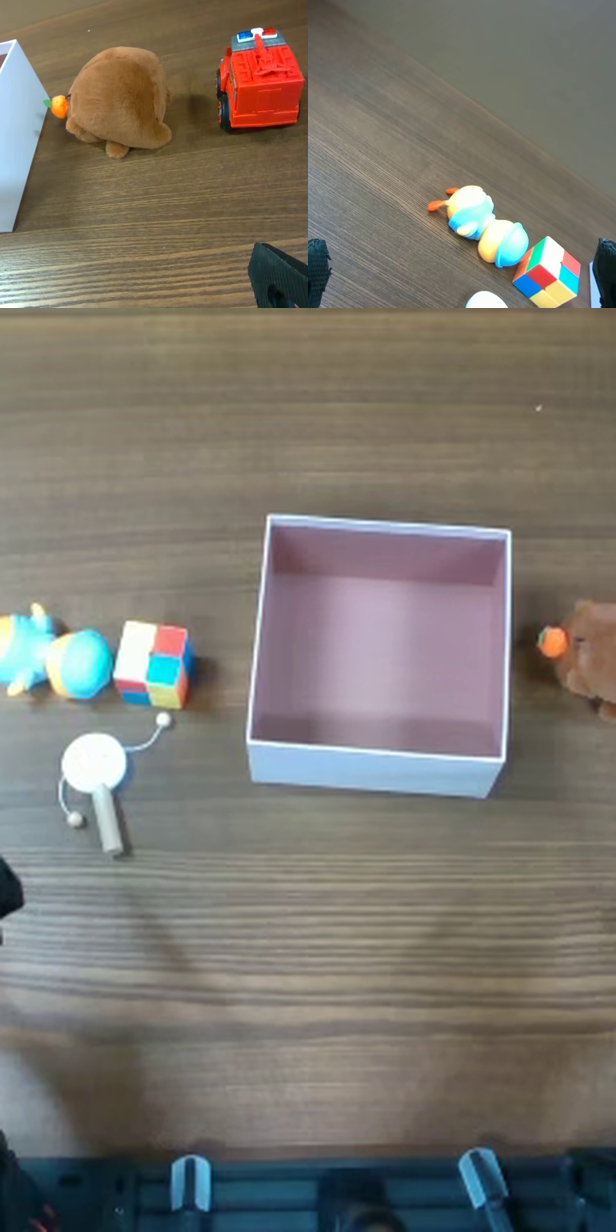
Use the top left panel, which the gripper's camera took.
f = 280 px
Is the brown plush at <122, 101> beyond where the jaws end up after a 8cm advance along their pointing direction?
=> yep
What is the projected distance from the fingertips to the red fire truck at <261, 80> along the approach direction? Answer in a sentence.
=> The approach-axis offset between the TCP and the red fire truck at <261, 80> is 0.138m.
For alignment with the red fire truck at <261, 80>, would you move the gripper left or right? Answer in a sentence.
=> With respect to the fingers, the red fire truck at <261, 80> is located on the right.
